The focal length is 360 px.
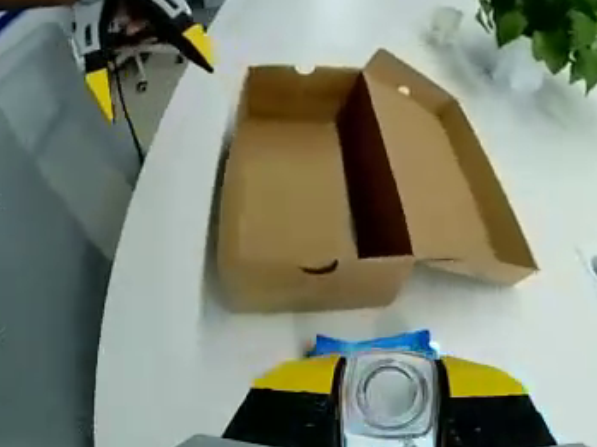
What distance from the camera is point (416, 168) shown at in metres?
0.361

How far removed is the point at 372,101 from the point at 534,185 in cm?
27.9

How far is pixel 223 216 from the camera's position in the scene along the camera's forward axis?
0.295 m

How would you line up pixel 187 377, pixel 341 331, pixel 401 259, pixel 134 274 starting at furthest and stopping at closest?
pixel 134 274, pixel 341 331, pixel 187 377, pixel 401 259

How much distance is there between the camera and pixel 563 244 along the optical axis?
0.383 meters

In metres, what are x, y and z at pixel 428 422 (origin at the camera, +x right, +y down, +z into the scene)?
(0.034, 0.059, 0.089)

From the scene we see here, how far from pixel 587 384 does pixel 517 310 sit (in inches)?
4.87

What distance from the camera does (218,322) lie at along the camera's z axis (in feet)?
1.083

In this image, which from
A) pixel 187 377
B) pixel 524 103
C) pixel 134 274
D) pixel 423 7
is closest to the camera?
pixel 187 377

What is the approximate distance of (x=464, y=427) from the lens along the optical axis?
2.59 inches

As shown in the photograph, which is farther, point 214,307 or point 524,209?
point 524,209

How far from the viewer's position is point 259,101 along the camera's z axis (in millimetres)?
476

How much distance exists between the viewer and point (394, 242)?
310mm

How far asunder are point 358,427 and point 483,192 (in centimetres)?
38.5

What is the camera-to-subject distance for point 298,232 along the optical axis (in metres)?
0.389

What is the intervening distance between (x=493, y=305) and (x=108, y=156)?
1.531 ft

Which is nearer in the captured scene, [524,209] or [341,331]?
[341,331]

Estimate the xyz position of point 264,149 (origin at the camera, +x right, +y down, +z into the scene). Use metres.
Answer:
(-0.046, -0.094, 0.466)

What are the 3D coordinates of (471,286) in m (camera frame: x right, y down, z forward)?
(0.181, 0.072, 0.352)

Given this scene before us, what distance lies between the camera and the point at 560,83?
26.28 inches

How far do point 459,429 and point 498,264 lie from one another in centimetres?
25.1

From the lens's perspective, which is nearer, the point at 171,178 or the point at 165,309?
the point at 165,309
